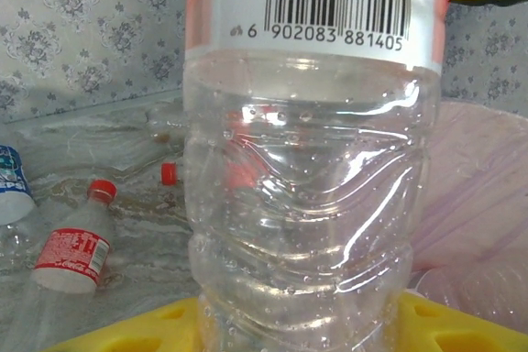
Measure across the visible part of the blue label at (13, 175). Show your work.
Actual size ≈ 9.0 cm
Edge pixels: (13, 149), (13, 222)
Size in pixels = 222 - 149 = 73 px
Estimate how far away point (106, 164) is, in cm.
50.9
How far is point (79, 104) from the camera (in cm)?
57.7
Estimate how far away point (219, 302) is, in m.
0.075
